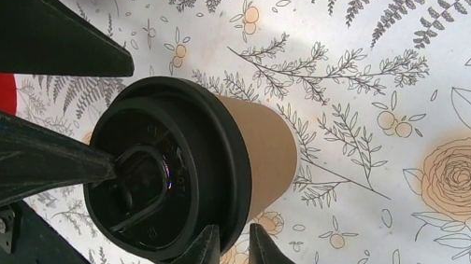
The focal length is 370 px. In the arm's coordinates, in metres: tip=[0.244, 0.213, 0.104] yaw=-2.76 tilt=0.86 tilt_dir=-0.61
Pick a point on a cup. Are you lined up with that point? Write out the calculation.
Cup: at (205, 159)
Going straight down, the gripper lands at: (236, 232)
Gap right in the picture ≈ -0.009 m
Gap up in the picture ≈ 0.031 m
Picture right, in the arm's axes = (cos(yaw), sin(yaw)) = (cos(-2.76), sin(-2.76)) = (-0.928, -0.372)
Picture up, in the arm's axes = (-sin(yaw), cos(yaw)) = (0.372, -0.928)
Move = gap right * picture right + gap up * picture up = -0.009 * (-0.928, -0.372) + 0.031 * (0.372, -0.928) = (0.020, -0.025) m
New position = tip + move = (0.244, 0.213) + (0.020, -0.025) = (0.264, 0.188) m
Distance to move = sqrt(0.020^2 + (-0.025)^2) = 0.032 m
Lined up (within 0.02 m)? 0.032 >= 0.02, so no
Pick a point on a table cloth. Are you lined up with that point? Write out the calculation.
Table cloth: at (396, 62)
Going straight down, the gripper lands at: (236, 232)
Gap right in the picture ≈ 0.041 m
Gap up in the picture ≈ 0.074 m
Picture right, in the arm's axes = (cos(yaw), sin(yaw)) = (cos(-2.76), sin(-2.76)) = (-0.928, -0.372)
Picture up, in the arm's axes = (-sin(yaw), cos(yaw)) = (0.372, -0.928)
Move = gap right * picture right + gap up * picture up = 0.041 * (-0.928, -0.372) + 0.074 * (0.372, -0.928) = (-0.011, -0.084) m
New position = tip + move = (0.244, 0.213) + (-0.011, -0.084) = (0.233, 0.129) m
Distance to move = sqrt((-0.011)^2 + (-0.084)^2) = 0.085 m
Lined up (within 0.02 m)? 0.085 >= 0.02, so no
